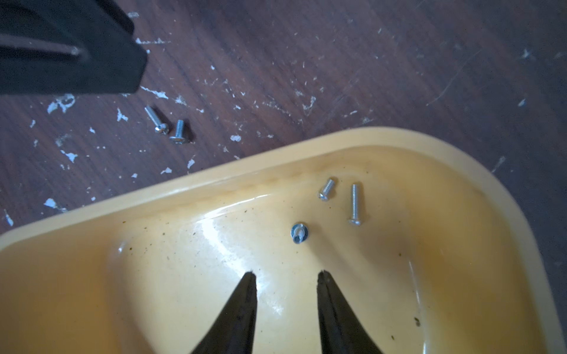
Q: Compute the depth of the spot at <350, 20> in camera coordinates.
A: 12.6 cm
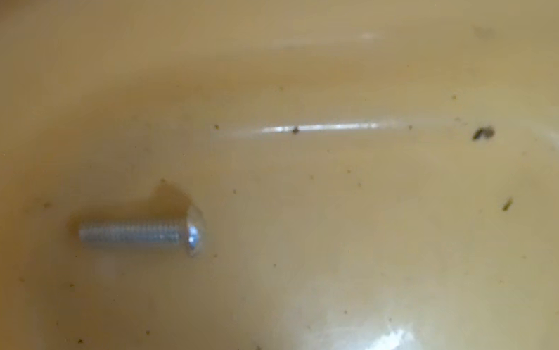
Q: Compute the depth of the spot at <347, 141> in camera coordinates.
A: 10.4 cm
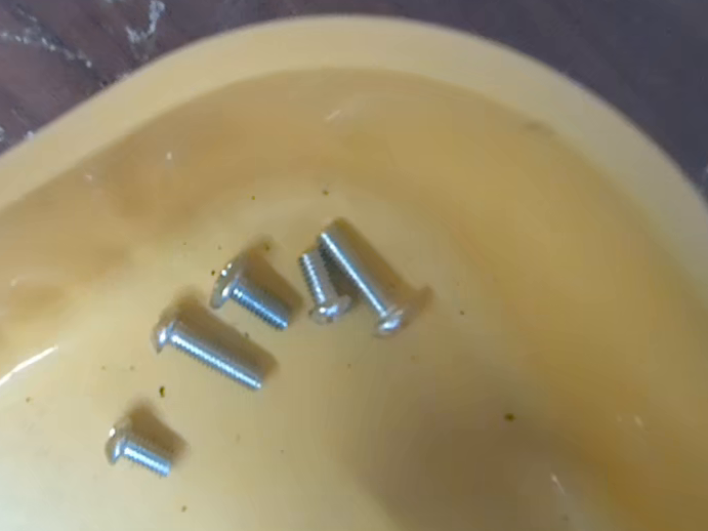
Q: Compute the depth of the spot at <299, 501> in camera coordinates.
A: 14.3 cm
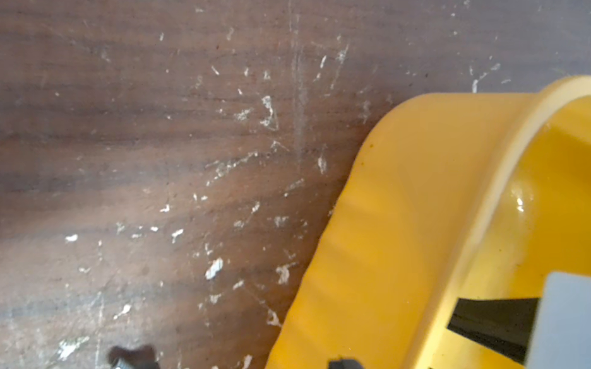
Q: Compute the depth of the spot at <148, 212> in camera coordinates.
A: 13.3 cm
